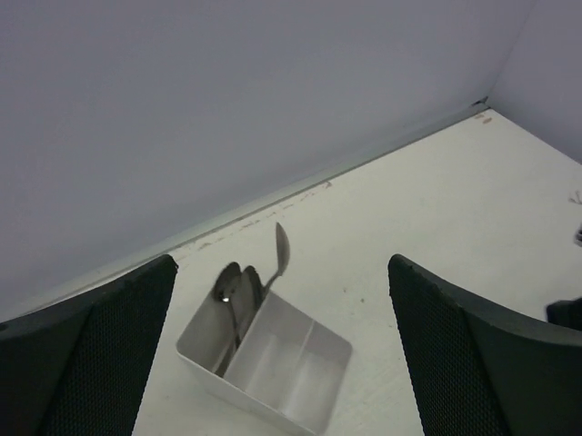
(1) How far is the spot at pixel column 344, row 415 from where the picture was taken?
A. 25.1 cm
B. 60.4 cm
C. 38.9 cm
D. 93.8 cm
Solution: C
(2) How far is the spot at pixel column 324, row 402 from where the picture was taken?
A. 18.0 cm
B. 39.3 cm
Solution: B
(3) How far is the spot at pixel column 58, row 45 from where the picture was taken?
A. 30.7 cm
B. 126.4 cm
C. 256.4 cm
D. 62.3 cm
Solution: A
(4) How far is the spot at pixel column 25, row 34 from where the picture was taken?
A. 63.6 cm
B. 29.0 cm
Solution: B
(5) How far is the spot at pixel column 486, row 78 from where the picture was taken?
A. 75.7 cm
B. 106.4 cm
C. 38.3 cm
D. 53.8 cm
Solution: A
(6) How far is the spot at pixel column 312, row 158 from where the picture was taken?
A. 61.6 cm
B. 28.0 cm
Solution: A
